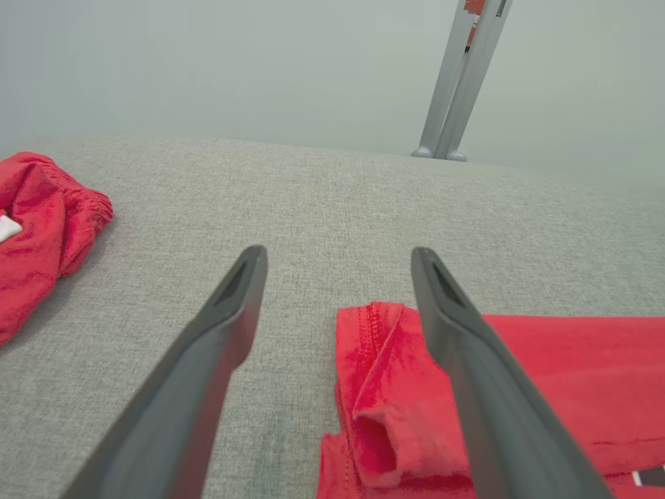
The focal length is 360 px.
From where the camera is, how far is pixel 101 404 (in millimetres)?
157

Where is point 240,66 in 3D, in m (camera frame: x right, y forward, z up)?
(-0.149, 0.572, 0.298)

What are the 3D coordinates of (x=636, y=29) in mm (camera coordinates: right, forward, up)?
(469, 529, 339)

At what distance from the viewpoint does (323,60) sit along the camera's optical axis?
0.566 meters

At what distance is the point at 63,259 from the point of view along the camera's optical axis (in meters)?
0.191

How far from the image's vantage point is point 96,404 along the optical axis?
15.6 centimetres

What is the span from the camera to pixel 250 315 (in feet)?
0.278

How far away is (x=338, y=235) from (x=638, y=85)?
665 millimetres

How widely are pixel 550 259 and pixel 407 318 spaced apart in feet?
0.454

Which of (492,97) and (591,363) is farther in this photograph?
(492,97)

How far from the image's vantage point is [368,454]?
0.471 ft

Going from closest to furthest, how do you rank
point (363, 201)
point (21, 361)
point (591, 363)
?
point (21, 361)
point (591, 363)
point (363, 201)

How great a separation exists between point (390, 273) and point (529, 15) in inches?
21.09

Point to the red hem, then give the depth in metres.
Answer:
(374, 369), 0.164 metres

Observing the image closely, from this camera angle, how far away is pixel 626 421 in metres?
0.160

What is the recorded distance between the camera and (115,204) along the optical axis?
25.6cm

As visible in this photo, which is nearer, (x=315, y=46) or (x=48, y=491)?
(x=48, y=491)

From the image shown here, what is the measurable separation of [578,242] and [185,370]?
0.304 meters
